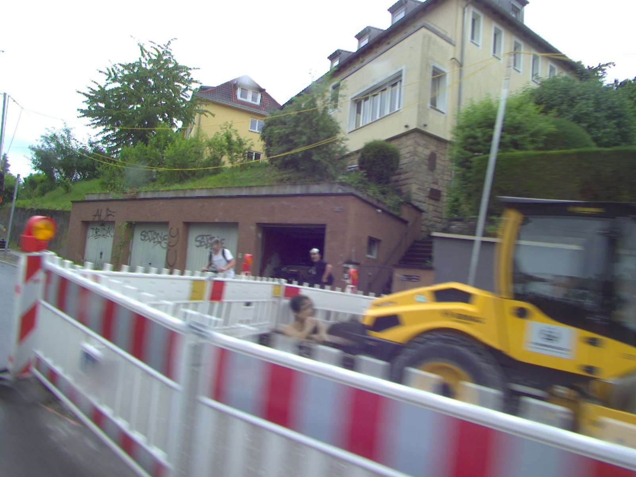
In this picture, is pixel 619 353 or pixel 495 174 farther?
pixel 495 174

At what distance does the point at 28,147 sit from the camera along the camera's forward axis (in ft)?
76.2

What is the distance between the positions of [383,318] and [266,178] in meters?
9.26

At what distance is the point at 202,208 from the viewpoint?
40.2 feet

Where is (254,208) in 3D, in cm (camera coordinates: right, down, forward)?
(-182, -81, 1129)

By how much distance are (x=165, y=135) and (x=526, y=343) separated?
59.3 ft

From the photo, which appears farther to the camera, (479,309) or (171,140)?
(171,140)

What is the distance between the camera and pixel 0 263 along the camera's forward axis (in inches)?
507

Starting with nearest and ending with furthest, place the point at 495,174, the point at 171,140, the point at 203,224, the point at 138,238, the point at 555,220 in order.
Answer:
1. the point at 555,220
2. the point at 495,174
3. the point at 203,224
4. the point at 138,238
5. the point at 171,140

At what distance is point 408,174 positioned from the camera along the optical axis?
599 inches

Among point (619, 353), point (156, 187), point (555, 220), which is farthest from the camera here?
point (156, 187)

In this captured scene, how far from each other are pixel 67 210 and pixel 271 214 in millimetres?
10825

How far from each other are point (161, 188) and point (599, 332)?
1526 cm

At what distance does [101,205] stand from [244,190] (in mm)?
6422

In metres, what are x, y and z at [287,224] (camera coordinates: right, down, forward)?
(-0.87, -0.36, 11.01)

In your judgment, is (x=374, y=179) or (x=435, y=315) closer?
(x=435, y=315)

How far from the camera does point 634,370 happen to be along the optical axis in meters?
3.66

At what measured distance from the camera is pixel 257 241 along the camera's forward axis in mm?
11287

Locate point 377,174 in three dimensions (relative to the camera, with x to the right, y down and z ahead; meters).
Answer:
(2.17, -2.23, 14.32)

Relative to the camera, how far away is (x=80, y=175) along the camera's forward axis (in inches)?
1005

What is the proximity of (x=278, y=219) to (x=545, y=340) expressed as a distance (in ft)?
25.7

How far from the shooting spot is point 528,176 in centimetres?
842

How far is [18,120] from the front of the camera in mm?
15490
